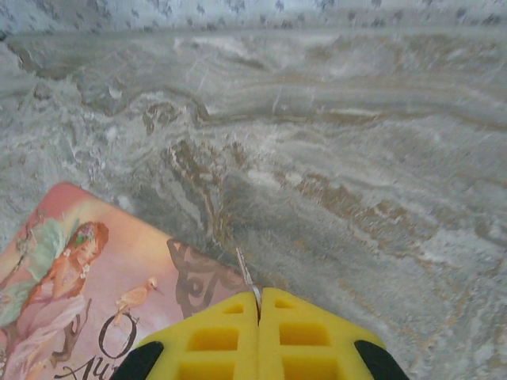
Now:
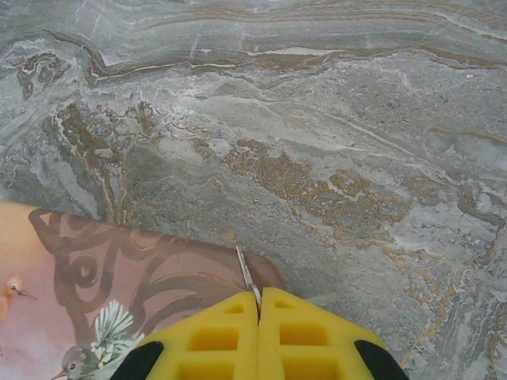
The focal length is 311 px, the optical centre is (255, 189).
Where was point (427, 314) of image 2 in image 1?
[448, 309]
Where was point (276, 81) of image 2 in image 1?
[337, 133]
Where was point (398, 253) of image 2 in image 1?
[426, 263]
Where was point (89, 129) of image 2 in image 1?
[195, 159]
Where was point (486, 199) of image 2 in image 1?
[497, 228]
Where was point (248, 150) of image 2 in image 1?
[315, 182]
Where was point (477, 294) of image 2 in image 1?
[487, 296]
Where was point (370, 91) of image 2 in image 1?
[409, 144]
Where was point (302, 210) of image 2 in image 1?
[354, 227]
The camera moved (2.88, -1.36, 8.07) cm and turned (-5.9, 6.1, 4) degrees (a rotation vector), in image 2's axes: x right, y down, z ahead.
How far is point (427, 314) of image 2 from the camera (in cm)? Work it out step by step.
In image 1: (448, 309)
Lens distortion: small
Corrected for the turn = (448, 309) rotated by (5.9, -6.1, -4) degrees = (406, 257)
Disparity in y = 257 - 314 = -57 px
Pixels from centre = 257 - 189 = 68 px
Depth = (focal length * move down - pixels from centre * move ahead) / disparity = (311 * (-1.36) - 68 * 8.07) / (-57) = (-422.96 - 548.76) / (-57) = -971.72 / (-57) = 17.0 cm
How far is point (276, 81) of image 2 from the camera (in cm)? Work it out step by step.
In image 1: (337, 133)
Lens distortion: small
Corrected for the turn = (337, 133) rotated by (5.9, -6.1, -4) degrees = (299, 96)
Disparity in x = 299 - 276 = 23 px
Pixels from centre = 299 - 255 = 44 px
Depth = (focal length * move right - pixels from centre * move ahead) / disparity = (311 * 2.88 - 44 * 8.07) / 23 = (895.68 - 355.08) / 23 = 540.6 / 23 = 23.5 cm
